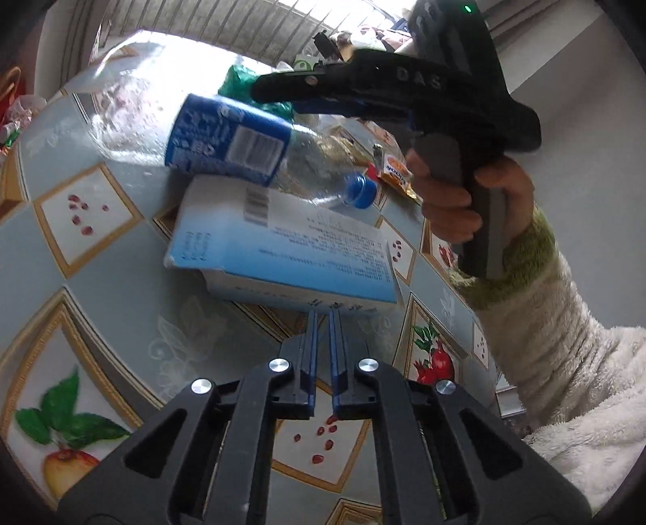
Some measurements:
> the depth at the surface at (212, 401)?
That's 6.1 cm.
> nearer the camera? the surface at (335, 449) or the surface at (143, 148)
Closer: the surface at (335, 449)
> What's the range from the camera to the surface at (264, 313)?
Roughly 14.5 cm from the viewpoint.
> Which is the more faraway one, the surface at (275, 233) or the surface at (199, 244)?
Probably the surface at (275, 233).
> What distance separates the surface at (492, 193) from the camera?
The surface at (492, 193) sits about 13.5 cm away.
